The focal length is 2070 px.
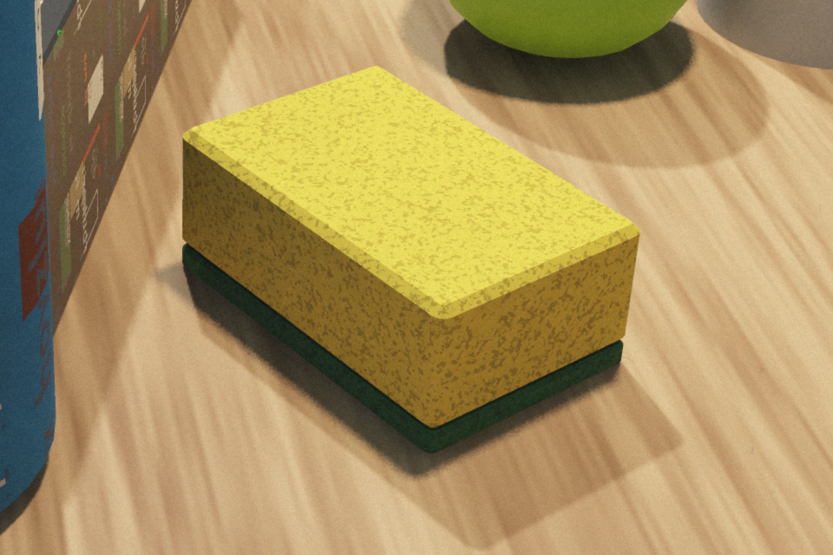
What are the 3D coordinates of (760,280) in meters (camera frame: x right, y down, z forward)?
(0.083, 0.001, 0.500)

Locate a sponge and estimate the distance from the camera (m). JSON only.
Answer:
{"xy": [407, 253], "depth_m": 0.431}

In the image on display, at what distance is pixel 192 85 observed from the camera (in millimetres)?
563

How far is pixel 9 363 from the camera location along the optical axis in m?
0.388

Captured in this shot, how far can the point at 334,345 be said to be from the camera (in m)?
0.447

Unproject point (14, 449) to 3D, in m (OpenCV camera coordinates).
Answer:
(-0.078, 0.033, 0.399)

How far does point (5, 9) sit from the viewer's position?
1.152 ft

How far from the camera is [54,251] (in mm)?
452

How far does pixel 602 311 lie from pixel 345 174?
0.210ft

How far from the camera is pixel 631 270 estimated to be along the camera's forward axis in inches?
17.76

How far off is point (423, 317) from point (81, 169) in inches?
3.95

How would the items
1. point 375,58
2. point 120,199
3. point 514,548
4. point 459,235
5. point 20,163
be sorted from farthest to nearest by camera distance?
point 375,58 > point 120,199 > point 459,235 > point 514,548 > point 20,163

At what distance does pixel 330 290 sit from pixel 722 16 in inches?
8.37

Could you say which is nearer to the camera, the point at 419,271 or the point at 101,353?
the point at 419,271

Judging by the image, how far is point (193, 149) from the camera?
0.466 meters

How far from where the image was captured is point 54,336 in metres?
0.462

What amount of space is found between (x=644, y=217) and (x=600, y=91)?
66 millimetres

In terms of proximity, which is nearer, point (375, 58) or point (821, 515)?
point (821, 515)
